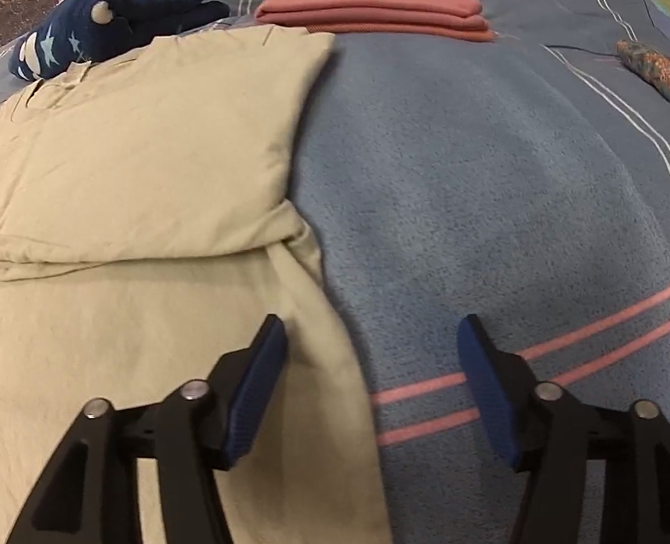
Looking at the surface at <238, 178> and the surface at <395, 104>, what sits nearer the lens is the surface at <238, 178>.
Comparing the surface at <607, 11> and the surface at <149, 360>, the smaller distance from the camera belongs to the surface at <149, 360>.
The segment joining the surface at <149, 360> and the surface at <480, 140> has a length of 172 millimeters.
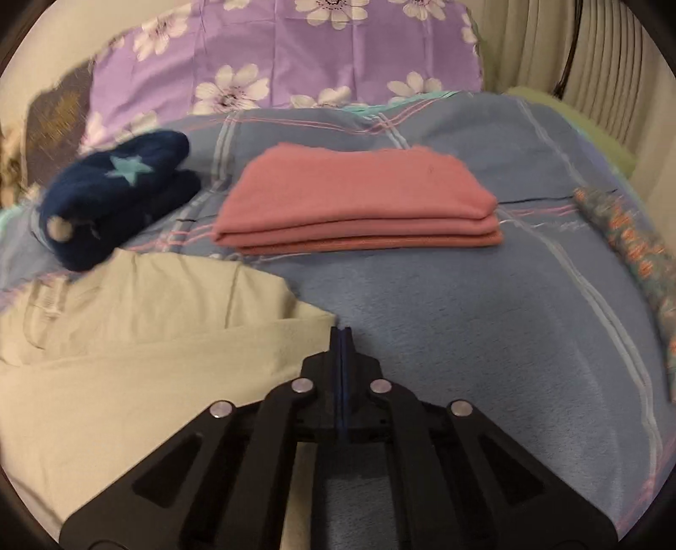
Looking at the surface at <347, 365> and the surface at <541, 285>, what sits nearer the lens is the surface at <347, 365>.
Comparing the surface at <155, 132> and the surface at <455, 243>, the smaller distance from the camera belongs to the surface at <455, 243>.
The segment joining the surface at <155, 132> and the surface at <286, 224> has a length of 248 millimeters.
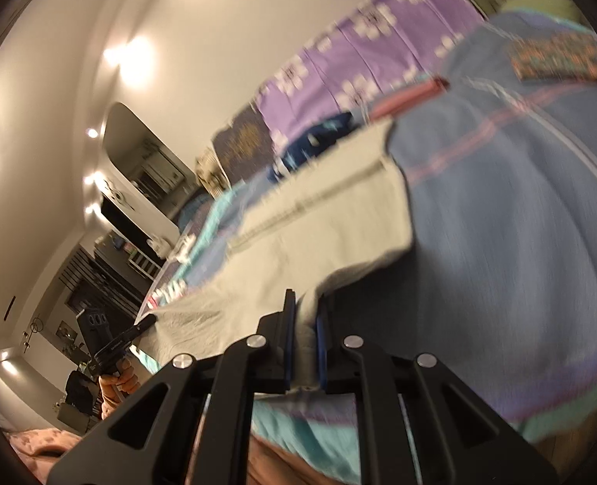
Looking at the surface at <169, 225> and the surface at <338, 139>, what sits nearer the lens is the surface at <338, 139>.
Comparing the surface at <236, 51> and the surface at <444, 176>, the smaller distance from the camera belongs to the surface at <444, 176>.
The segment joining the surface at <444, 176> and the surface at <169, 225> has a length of 3500 millimeters.
